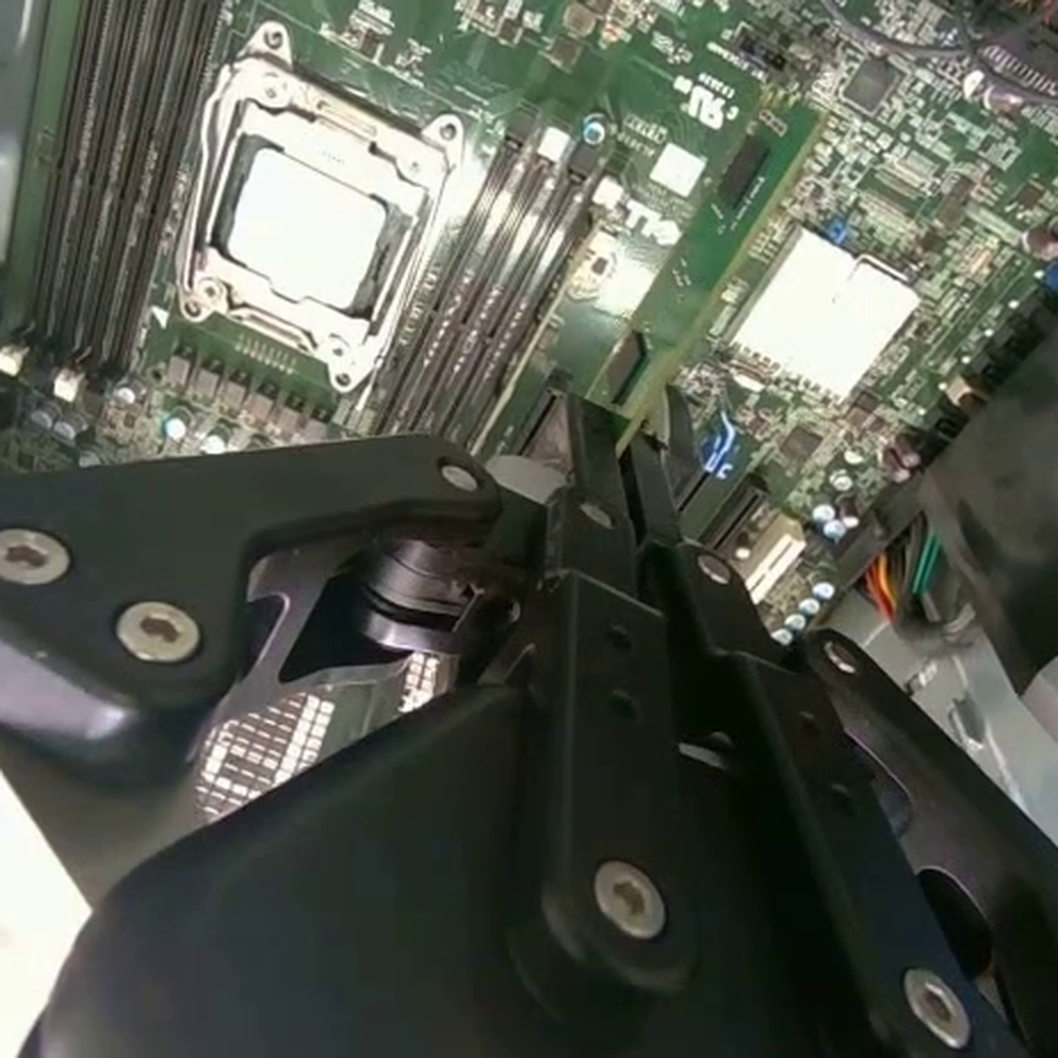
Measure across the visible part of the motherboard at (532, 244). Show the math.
Actual size ~ 31.5 cm
Endpoints: (30, 137), (989, 343)
Size in the image = sqrt((989 - 30)**2 + (343 - 137)**2) = 981 px
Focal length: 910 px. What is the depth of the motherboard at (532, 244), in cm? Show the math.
Depth = focal length * actual size / size in the image = 910 * 31.5 / 981 = 29.2 cm
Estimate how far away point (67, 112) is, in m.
0.274
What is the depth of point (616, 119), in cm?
26.7
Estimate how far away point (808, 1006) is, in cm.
7.1
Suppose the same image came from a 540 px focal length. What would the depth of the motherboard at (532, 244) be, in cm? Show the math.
Depth = focal length * actual size / size in the image = 540 * 31.5 / 981 = 17.3 cm
